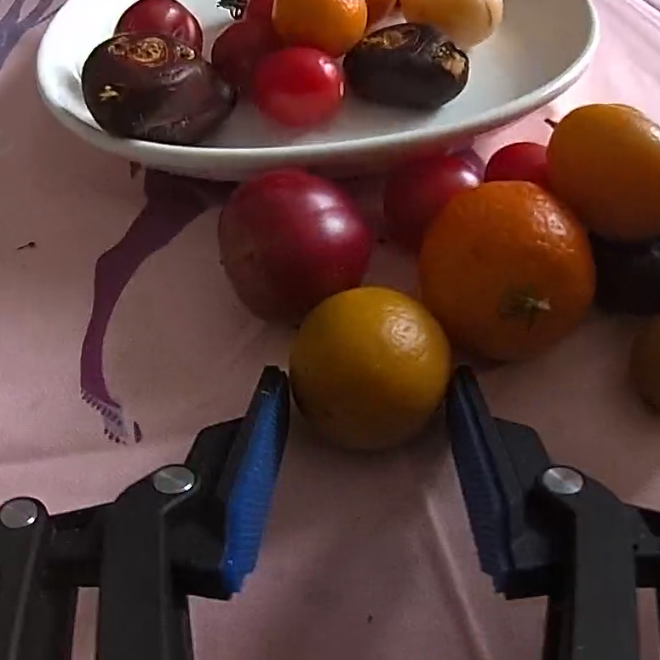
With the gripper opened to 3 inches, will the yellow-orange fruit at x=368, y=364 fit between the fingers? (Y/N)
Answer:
Y
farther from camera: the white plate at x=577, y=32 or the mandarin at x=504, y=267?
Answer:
The white plate.
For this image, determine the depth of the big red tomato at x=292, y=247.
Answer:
Around 12.4 centimeters.
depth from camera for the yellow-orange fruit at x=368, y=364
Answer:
Depth: 10.6 centimeters.
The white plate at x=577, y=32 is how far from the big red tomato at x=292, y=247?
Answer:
About 15.6 centimeters, straight-line.
